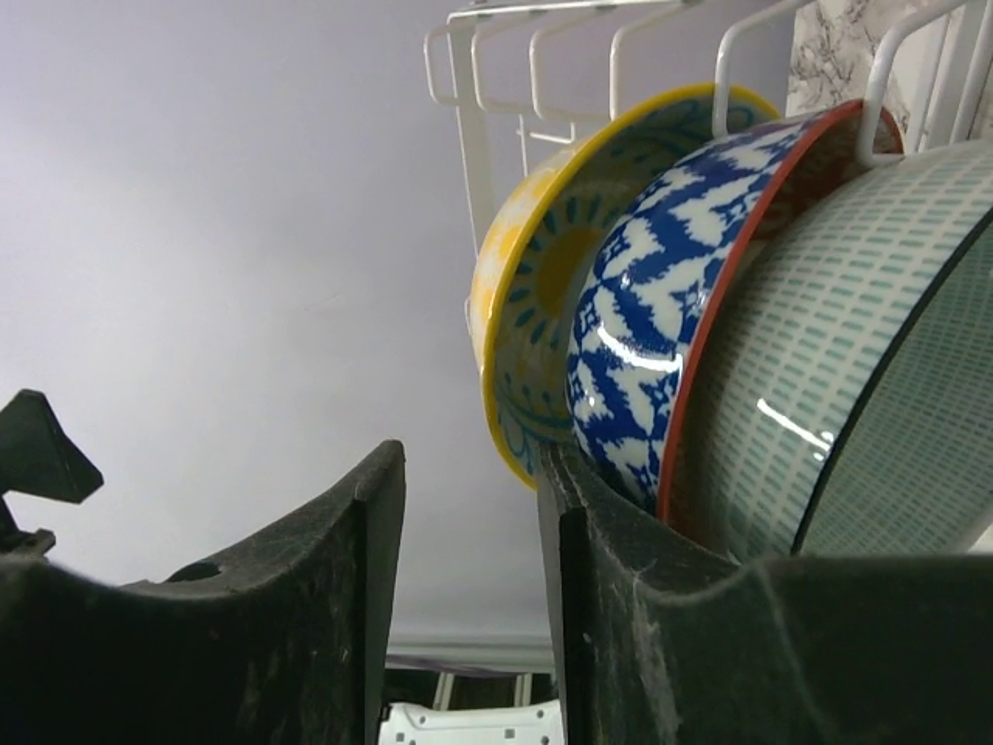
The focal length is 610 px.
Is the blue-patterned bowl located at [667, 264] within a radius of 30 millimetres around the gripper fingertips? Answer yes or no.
no

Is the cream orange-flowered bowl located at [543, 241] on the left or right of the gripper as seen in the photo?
right

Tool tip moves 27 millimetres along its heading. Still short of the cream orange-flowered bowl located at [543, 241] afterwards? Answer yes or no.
yes

